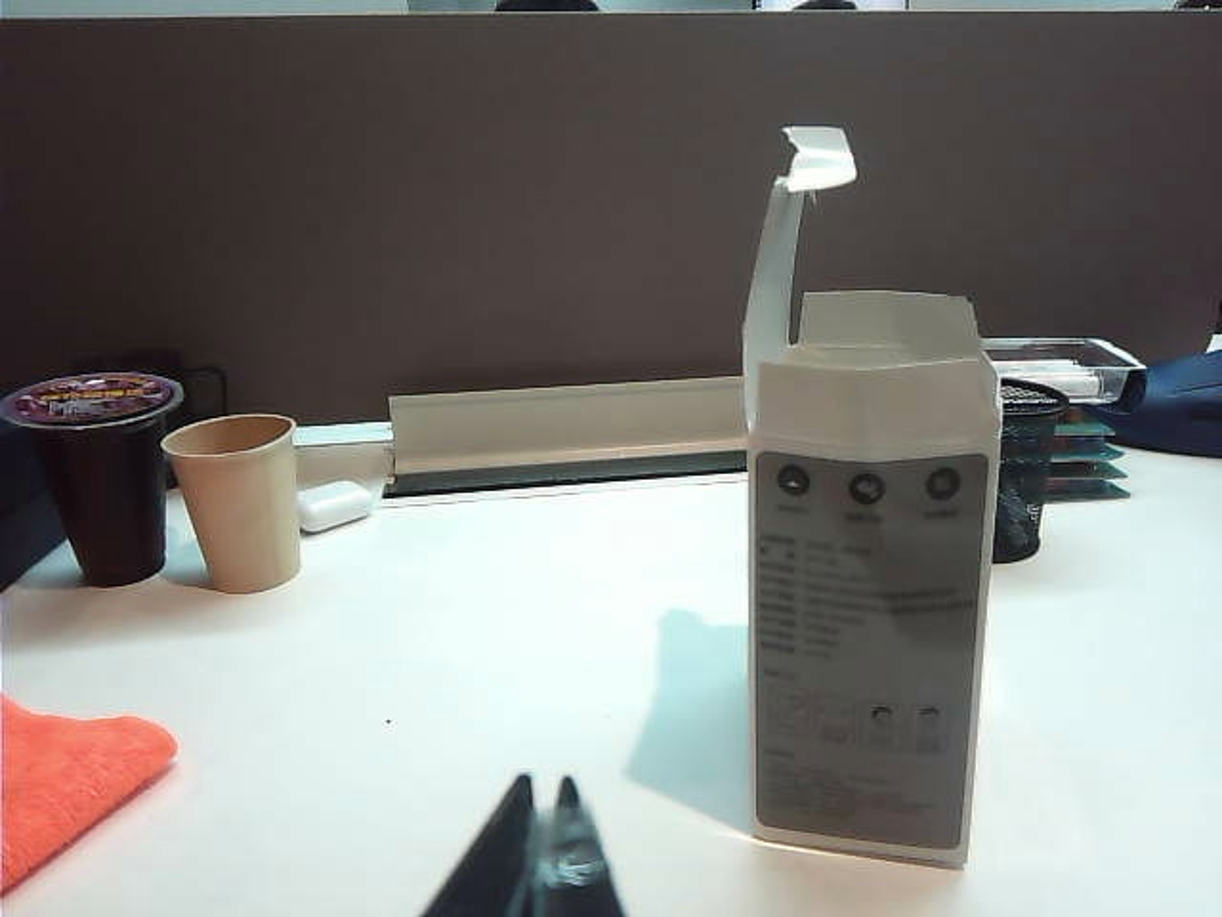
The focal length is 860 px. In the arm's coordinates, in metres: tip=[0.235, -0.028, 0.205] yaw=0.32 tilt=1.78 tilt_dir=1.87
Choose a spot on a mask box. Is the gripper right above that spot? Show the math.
Mask box: at (877, 575)
Going straight down, the gripper lands: below the image
Gap right in the image ≈ 0.086 m
Gap up in the image ≈ 0.179 m
Image right, in the arm's axes = (cos(yaw), sin(yaw)) = (cos(0.32), sin(0.32)) = (0.949, 0.315)
Image up, in the arm's axes = (-sin(yaw), cos(yaw)) = (-0.315, 0.949)
Move = gap right × image right + gap up × image up = 0.086 × (0.949, 0.315) + 0.179 × (-0.315, 0.949) = (0.025, 0.197) m
Goal = tip + move = (0.235, -0.028) + (0.025, 0.197) = (0.260, 0.169) m
Distance to move = √(0.025² + 0.197²) = 0.199 m
Lined up (within 0.02 m)? 0.199 ≥ 0.02, so no
